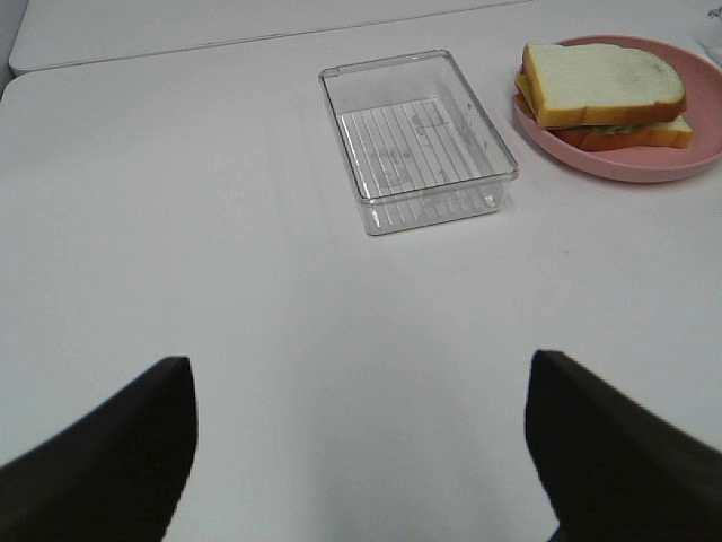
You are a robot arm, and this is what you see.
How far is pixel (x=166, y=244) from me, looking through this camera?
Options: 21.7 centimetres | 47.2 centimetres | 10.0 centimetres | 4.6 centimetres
47.2 centimetres
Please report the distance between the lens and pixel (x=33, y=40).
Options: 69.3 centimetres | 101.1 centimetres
69.3 centimetres
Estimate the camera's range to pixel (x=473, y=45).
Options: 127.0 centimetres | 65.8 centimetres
65.8 centimetres
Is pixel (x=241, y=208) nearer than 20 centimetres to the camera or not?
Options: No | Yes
No
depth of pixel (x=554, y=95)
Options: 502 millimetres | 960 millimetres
502 millimetres
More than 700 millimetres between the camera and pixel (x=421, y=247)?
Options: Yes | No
No
